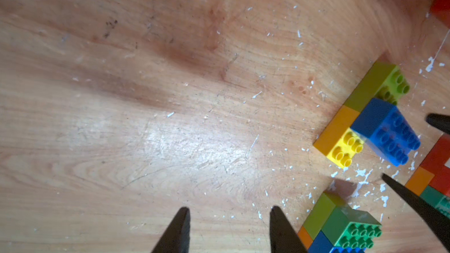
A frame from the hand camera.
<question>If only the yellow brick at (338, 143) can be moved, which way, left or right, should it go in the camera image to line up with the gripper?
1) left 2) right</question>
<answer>1) left</answer>
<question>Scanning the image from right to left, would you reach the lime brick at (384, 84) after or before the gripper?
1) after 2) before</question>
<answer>2) before</answer>
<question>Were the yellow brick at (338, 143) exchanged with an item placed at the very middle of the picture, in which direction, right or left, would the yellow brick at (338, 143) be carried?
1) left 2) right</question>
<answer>1) left</answer>
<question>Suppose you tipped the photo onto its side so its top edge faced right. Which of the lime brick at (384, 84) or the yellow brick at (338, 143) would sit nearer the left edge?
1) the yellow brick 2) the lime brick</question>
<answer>1) the yellow brick</answer>
